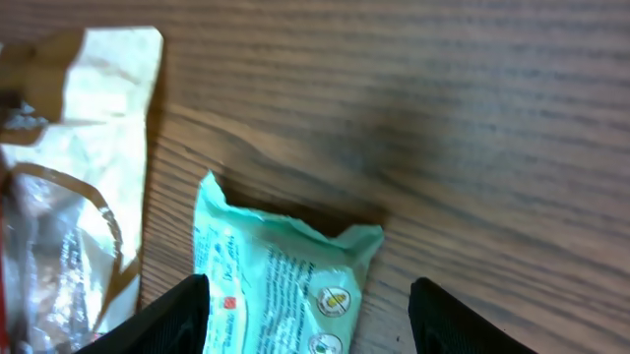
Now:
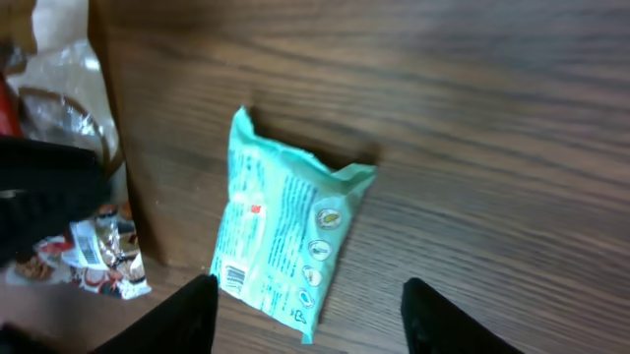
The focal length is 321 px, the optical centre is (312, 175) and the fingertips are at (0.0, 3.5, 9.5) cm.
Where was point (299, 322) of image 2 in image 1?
out of view
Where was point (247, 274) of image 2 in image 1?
out of view
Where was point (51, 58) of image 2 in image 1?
[83, 133]
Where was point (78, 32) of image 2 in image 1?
[133, 107]
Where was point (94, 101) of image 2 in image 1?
[123, 194]
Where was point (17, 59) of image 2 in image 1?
[26, 121]
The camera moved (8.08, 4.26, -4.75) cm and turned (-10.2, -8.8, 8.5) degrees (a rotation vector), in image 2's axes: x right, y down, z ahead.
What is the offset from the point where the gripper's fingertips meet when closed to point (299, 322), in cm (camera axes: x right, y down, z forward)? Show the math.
Match in image 1: out of view, so can't triangulate
Depth ≈ 19.1 cm
Right of the camera = (x - centre x) · depth / focal length = (299 - 312) · 19.1 / 321 = -0.8 cm
Down from the camera = (y - centre y) · depth / focal length = (322 - 175) · 19.1 / 321 = 8.7 cm
Offset = (right, down, depth) - fingertips = (-0.8, 8.7, 19.1) - (0.0, 3.5, 9.5) = (-0.8, 5.2, 9.6) cm
Is that point where the fingertips would close? no
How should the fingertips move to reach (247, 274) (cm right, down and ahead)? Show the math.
Match in image 1: out of view, so can't triangulate
Depth ≈ 19.4 cm
Right of the camera = (x - centre x) · depth / focal length = (247 - 312) · 19.4 / 321 = -3.9 cm
Down from the camera = (y - centre y) · depth / focal length = (274 - 175) · 19.4 / 321 = 6.0 cm
Offset = (right, down, depth) - fingertips = (-3.9, 6.0, 19.4) - (0.0, 3.5, 9.5) = (-3.9, 2.5, 9.9) cm
Is that point where the fingertips would close? no
